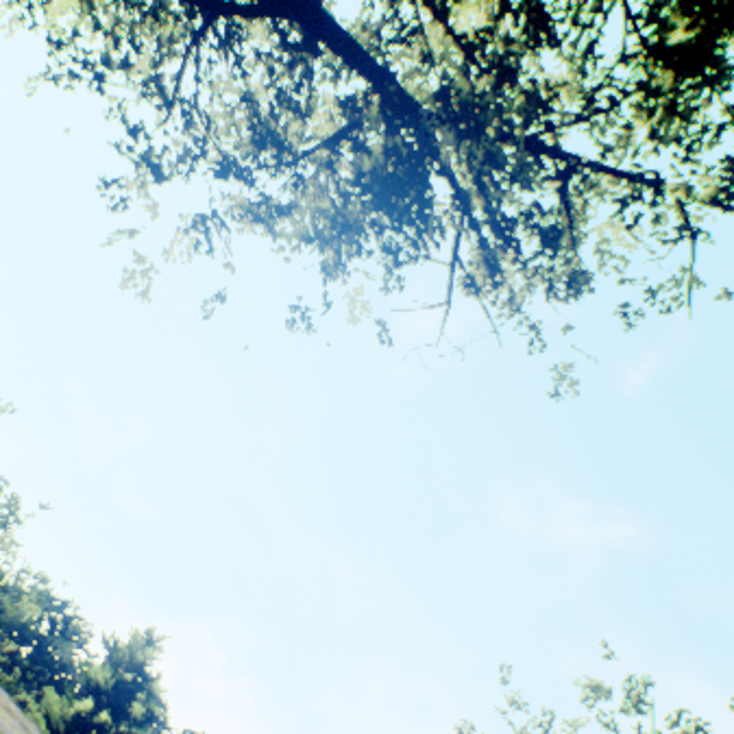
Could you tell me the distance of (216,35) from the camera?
46.9 feet

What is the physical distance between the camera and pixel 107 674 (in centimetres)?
5579

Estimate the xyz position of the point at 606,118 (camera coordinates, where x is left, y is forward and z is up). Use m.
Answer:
(-3.28, 11.40, 3.45)

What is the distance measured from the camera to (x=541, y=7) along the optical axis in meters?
10.7

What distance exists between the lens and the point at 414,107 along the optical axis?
12.9 meters

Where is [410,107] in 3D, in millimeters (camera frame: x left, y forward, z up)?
(-565, 12848, 4273)

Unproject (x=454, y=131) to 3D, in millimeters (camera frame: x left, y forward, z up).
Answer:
(-1156, 11485, 3433)

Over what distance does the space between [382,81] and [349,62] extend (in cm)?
90

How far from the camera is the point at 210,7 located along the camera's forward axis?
11.0 meters

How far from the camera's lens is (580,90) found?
42.6 feet

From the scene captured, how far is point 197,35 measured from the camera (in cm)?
1162

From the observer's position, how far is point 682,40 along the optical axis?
9.64 metres

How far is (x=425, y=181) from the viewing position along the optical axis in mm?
12976
